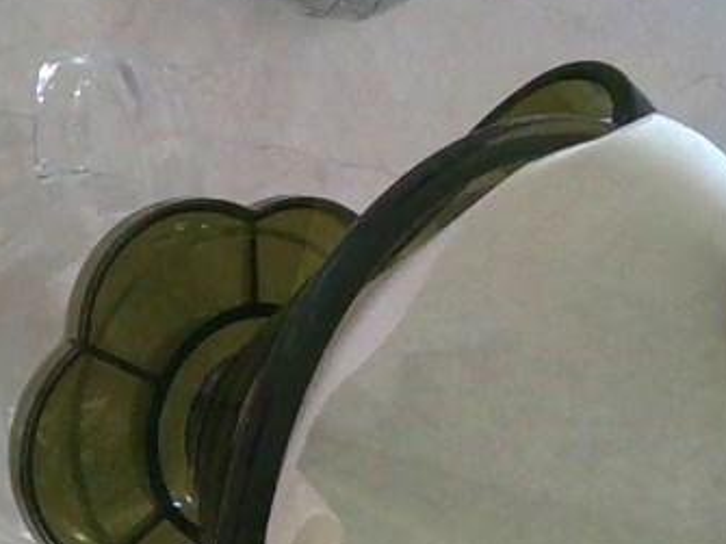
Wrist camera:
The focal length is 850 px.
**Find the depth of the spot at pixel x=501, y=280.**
133 millimetres

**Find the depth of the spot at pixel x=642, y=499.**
143 millimetres

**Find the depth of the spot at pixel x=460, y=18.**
346 millimetres

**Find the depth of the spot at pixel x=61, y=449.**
140 millimetres

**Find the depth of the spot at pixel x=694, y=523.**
140 millimetres

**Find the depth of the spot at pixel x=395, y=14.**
324 millimetres

